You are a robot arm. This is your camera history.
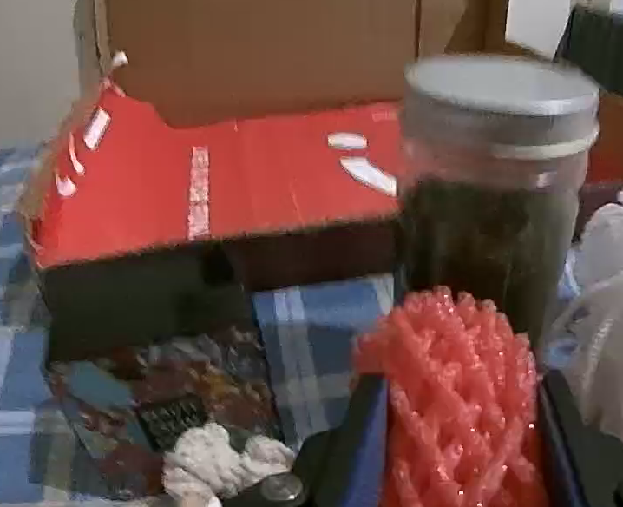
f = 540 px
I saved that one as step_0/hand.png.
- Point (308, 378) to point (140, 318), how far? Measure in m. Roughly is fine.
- 0.09 meters
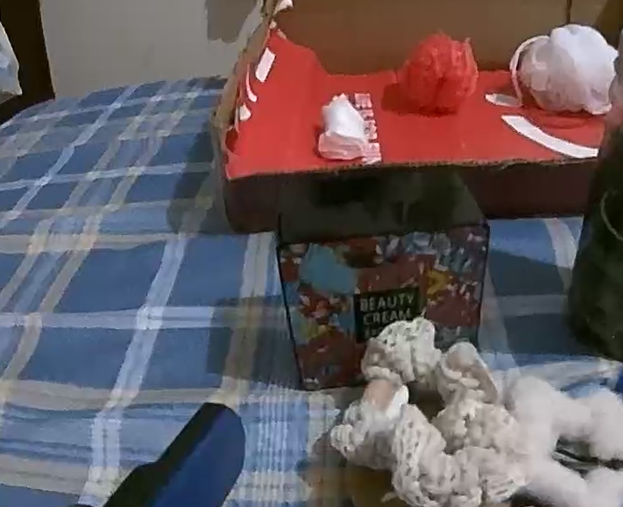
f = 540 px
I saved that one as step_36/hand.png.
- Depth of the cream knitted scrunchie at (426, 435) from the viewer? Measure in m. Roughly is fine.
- 0.12 meters
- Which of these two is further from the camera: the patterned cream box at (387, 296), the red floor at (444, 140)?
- the red floor
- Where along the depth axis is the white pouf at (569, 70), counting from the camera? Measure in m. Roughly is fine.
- 0.36 meters
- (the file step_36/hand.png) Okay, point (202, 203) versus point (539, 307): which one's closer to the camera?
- point (539, 307)
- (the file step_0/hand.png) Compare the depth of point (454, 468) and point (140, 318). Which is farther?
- point (140, 318)
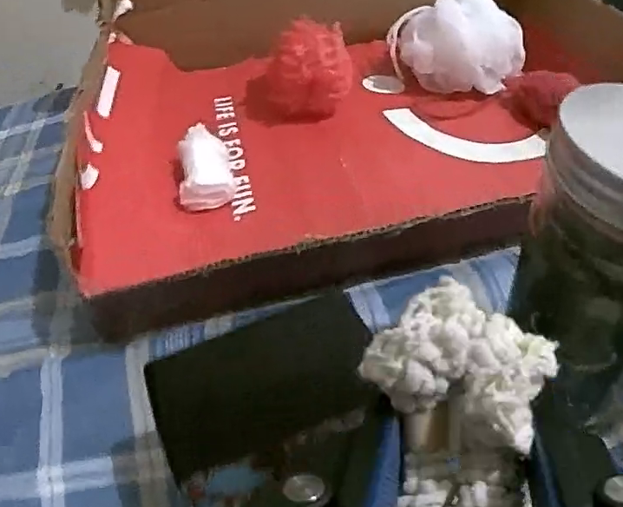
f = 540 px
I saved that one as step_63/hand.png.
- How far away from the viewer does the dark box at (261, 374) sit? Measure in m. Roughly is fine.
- 0.14 meters
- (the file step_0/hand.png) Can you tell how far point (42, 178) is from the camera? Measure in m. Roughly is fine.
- 0.26 meters
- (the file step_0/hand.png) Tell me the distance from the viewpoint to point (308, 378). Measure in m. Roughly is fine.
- 0.22 meters
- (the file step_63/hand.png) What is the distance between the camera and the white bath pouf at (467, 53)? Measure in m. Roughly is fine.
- 0.33 meters
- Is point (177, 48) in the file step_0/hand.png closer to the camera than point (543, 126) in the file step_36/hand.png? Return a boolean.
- false
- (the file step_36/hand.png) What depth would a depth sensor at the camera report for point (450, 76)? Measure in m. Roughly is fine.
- 0.36 meters
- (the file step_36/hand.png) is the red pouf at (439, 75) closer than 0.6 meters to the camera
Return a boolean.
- true
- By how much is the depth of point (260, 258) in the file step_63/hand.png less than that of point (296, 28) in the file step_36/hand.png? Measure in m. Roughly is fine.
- 0.25 meters
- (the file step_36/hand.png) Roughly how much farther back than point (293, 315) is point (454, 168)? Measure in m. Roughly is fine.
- 0.07 meters
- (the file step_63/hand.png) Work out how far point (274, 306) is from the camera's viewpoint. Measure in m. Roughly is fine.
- 0.24 meters
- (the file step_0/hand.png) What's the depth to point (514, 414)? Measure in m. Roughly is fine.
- 0.10 meters
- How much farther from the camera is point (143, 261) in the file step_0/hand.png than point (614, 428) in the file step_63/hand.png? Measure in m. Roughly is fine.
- 0.06 meters
